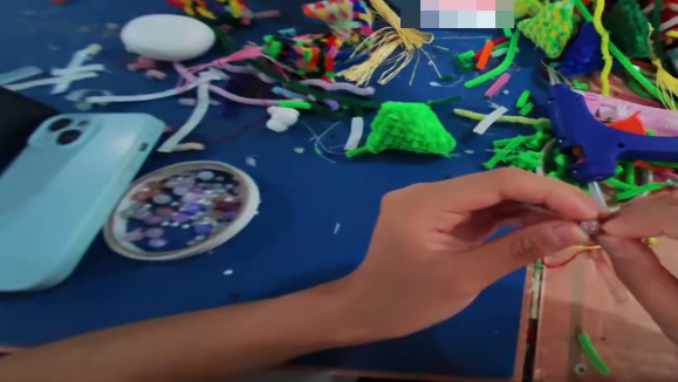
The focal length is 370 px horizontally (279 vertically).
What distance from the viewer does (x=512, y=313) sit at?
0.692 feet

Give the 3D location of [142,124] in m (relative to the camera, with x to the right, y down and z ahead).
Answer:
(-0.125, -0.064, 0.359)

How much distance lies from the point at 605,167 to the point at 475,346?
0.543 feet

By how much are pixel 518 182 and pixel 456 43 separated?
274 mm

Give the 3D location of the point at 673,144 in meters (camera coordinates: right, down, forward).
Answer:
(0.207, -0.040, 0.186)

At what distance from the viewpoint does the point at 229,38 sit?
39.8 centimetres

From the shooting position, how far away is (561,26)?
25.3 centimetres

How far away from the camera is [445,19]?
37.4 cm

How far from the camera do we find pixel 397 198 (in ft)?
0.46

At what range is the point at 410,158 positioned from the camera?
288 millimetres

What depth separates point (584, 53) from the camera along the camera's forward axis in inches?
9.89

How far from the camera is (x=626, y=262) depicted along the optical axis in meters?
0.10

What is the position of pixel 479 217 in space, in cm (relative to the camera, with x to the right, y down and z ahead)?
(5.8, 1.8, 16.8)

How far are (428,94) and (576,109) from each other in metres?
0.12

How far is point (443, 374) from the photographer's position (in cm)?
21.6

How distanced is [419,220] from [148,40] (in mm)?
359

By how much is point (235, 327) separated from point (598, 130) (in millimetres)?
239

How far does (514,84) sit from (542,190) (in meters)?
0.22
